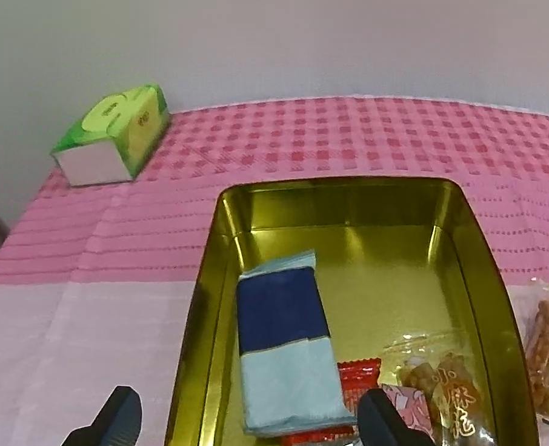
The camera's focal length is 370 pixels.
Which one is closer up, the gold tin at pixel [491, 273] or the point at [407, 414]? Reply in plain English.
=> The point at [407, 414] is the nearer one.
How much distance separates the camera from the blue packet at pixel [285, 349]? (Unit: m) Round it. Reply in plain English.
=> 0.19 m or so.
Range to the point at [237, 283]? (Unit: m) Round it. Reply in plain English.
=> 0.24 m.
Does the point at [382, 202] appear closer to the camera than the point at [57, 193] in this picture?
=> yes
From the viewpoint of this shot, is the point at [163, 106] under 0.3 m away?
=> no
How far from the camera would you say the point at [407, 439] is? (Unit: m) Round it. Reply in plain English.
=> Approximately 0.07 m.
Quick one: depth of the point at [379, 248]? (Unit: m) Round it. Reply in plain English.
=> Around 0.27 m.
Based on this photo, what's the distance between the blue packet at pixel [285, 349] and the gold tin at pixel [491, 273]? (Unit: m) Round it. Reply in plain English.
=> roughly 0.13 m
